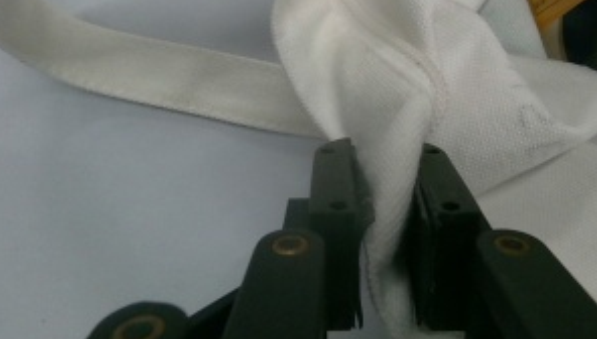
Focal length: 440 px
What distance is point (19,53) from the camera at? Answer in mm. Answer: Roughly 120 millimeters from the viewpoint.
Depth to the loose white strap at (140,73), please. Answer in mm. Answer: Depth: 140 millimeters.
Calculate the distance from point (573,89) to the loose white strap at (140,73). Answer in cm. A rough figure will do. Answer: It's about 12 centimeters.
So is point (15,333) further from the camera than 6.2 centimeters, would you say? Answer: yes
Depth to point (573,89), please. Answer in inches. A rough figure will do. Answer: Somewhere near 4 inches.
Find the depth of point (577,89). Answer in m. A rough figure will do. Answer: The camera is 0.09 meters from point (577,89).
